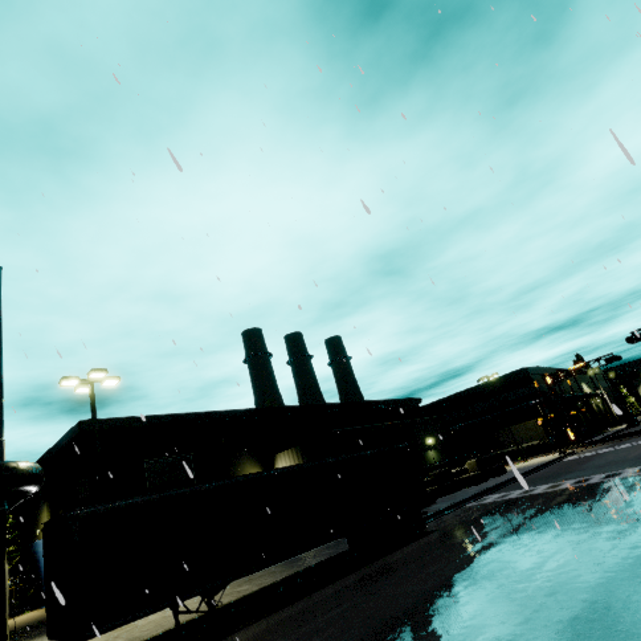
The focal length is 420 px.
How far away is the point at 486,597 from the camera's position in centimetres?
899

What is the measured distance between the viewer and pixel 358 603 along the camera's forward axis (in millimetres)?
10944

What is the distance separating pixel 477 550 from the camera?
44.3ft

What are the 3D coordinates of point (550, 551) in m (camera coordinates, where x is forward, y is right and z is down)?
(11.29, 5.94, 6.11)

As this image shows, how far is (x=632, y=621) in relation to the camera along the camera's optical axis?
6480mm

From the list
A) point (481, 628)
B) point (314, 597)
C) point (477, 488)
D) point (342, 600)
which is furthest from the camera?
point (477, 488)

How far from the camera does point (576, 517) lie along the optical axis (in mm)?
14612

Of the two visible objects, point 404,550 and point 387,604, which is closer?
point 387,604

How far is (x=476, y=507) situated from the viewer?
23.4 m

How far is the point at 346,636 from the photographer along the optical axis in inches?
344

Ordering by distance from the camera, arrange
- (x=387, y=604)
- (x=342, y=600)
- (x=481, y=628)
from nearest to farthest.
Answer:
(x=481, y=628) → (x=387, y=604) → (x=342, y=600)

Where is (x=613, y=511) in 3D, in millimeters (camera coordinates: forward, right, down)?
(14001, 9261, 6190)

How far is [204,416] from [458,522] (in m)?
19.8

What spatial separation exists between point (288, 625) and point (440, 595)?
3.95 m

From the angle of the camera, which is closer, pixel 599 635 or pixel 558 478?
pixel 599 635

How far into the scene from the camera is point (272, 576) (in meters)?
16.7

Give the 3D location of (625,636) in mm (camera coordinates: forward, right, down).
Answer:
(6101, 4258, 4482)

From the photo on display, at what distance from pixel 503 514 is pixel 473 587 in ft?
33.8

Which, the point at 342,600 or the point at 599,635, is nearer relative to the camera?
the point at 599,635

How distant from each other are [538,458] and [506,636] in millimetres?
45966

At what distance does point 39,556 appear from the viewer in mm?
33228

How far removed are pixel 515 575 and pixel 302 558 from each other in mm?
12313

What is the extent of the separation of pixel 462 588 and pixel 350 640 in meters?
3.15
